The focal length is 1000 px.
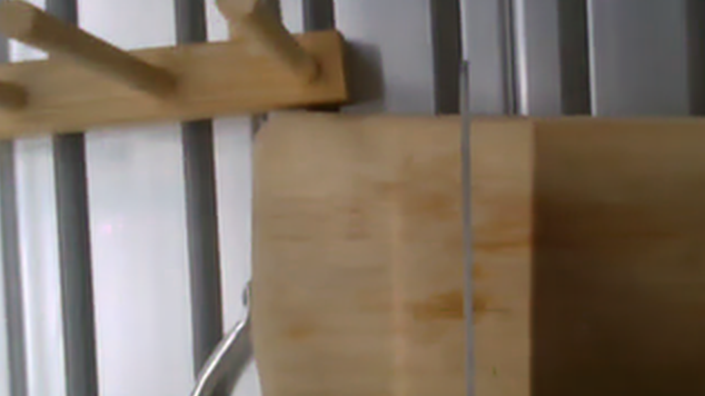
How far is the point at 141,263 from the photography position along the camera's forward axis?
32.0cm

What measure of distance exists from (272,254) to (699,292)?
12.5 centimetres

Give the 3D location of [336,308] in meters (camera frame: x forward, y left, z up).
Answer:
(0.295, 0.005, -0.032)

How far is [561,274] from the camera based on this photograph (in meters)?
0.286

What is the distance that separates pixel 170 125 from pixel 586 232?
131 millimetres

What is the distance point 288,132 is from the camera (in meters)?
0.299

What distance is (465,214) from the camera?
285 mm

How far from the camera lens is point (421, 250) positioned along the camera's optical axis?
29.2 cm

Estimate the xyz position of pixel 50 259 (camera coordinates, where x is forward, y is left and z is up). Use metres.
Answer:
(0.324, 0.092, -0.019)

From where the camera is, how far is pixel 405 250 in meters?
0.293

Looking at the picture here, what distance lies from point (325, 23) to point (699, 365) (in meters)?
0.153

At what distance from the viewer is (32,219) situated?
1.068ft

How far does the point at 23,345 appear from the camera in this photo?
1.063ft

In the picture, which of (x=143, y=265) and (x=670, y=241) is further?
(x=143, y=265)

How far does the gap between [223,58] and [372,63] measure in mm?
44

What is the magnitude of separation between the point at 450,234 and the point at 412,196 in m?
0.016

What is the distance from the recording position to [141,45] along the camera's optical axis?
323mm

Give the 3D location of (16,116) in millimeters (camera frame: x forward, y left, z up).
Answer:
(317, 98, 23)

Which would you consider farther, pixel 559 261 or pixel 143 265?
pixel 143 265

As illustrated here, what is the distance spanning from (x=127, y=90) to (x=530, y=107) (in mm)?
119

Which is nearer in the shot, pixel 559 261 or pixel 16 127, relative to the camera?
pixel 559 261
